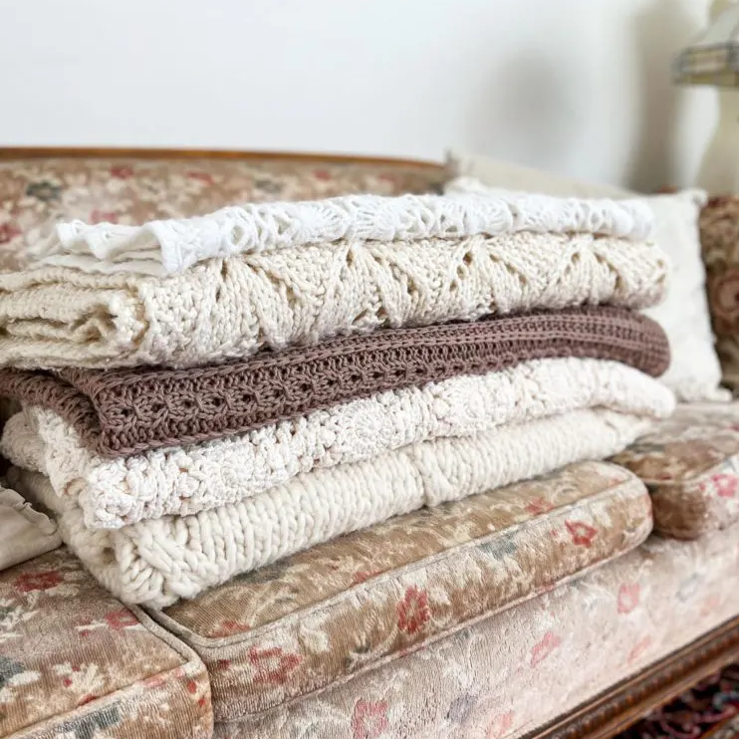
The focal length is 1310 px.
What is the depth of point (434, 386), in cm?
136.8
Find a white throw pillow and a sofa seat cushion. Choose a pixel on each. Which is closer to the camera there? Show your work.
White throw pillow: at (682, 284), depth ~ 185.4 cm
Sofa seat cushion: at (402, 585), depth ~ 126.7 cm
Compare the depths: 126.7 < 185.4
Closer to the camera: sofa seat cushion
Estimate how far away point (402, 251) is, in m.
1.337
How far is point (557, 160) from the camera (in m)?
2.366
